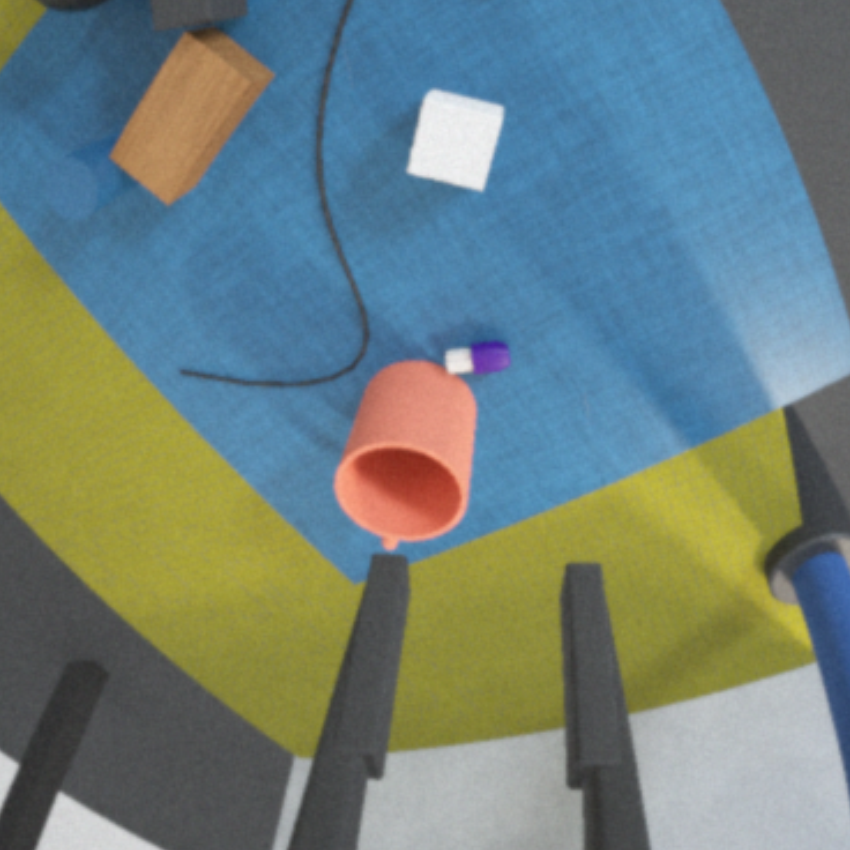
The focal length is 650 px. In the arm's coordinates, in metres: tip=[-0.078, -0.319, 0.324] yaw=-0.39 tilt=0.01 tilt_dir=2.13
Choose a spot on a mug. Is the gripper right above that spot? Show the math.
Mug: pixel (407, 476)
Spot straight below the gripper: (507, 168)
Gap right in the image ≈ -0.056 m
Gap up in the image ≈ -0.193 m
Image right, in the arm's axes = (cos(yaw), sin(yaw)) = (cos(-0.39), sin(-0.39)) = (0.925, -0.380)
Image up, in the arm's axes = (-sin(yaw), cos(yaw)) = (0.380, 0.925)
Move = gap right × image right + gap up × image up = -0.056 × (0.925, -0.380) + (-0.193) × (0.380, 0.925) = (-0.125, -0.157) m
New position = tip + move = (-0.078, -0.319) + (-0.125, -0.157) = (-0.203, -0.476) m
Length of the move = √((-0.125)² + (-0.157)²) = 0.201 m
Lined up (within 0.02 m)? 0.201 ≥ 0.02, so no
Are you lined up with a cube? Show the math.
Cube: pixel (456, 139)
Spot straight below the gripper: (507, 168)
Gap right in the image ≈ -0.025 m
Gap up in the image ≈ 0.023 m
Image right, in the arm's axes = (cos(yaw), sin(yaw)) = (cos(-0.39), sin(-0.39)) = (0.925, -0.380)
Image up, in the arm's axes = (-sin(yaw), cos(yaw)) = (0.380, 0.925)
Move = gap right × image right + gap up × image up = -0.025 × (0.925, -0.380) + 0.023 × (0.380, 0.925) = (-0.014, 0.031) m
New position = tip + move = (-0.078, -0.319) + (-0.014, 0.031) = (-0.092, -0.288) m
Length of the move = √((-0.014)² + 0.031²) = 0.034 m
Lined up (within 0.02 m)? 0.034 ≥ 0.02, so no
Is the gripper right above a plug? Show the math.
Plug: pixel (479, 359)
Spot straight below the gripper: (507, 168)
Gap right in the image ≈ -0.012 m
Gap up in the image ≈ -0.110 m
Image right, in the arm's axes = (cos(yaw), sin(yaw)) = (cos(-0.39), sin(-0.39)) = (0.925, -0.380)
Image up, in the arm's axes = (-sin(yaw), cos(yaw)) = (0.380, 0.925)
Move = gap right × image right + gap up × image up = -0.012 × (0.925, -0.380) + (-0.110) × (0.380, 0.925) = (-0.053, -0.097) m
New position = tip + move = (-0.078, -0.319) + (-0.053, -0.097) = (-0.131, -0.416) m
Length of the move = √((-0.053)² + (-0.097)²) = 0.111 m
Lined up (within 0.02 m)? 0.111 ≥ 0.02, so no
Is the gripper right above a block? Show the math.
Block: pixel (190, 112)
Spot straight below the gripper: (507, 168)
Gap right in the image ≈ -0.159 m
Gap up in the image ≈ 0.042 m
Image right, in the arm's axes = (cos(yaw), sin(yaw)) = (cos(-0.39), sin(-0.39)) = (0.925, -0.380)
Image up, in the arm's axes = (-sin(yaw), cos(yaw)) = (0.380, 0.925)
Move = gap right × image right + gap up × image up = -0.159 × (0.925, -0.380) + 0.042 × (0.380, 0.925) = (-0.131, 0.099) m
New position = tip + move = (-0.078, -0.319) + (-0.131, 0.099) = (-0.209, -0.220) m
Length of the move = √((-0.131)² + 0.099²) = 0.164 m
Lined up (within 0.02 m)? 0.164 ≥ 0.02, so no
